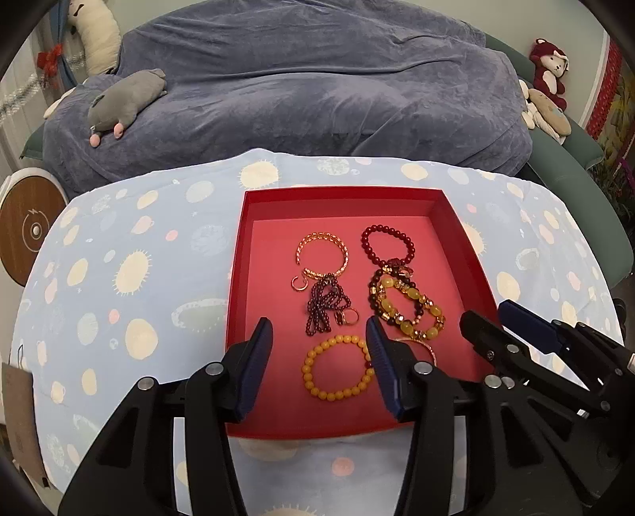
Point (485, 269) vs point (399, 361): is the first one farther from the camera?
yes

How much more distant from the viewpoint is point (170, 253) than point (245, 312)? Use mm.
38 millimeters

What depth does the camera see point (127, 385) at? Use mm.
171 millimeters

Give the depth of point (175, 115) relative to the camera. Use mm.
638 millimeters

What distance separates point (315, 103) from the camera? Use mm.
673 millimeters

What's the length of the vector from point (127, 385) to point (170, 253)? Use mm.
170 millimeters

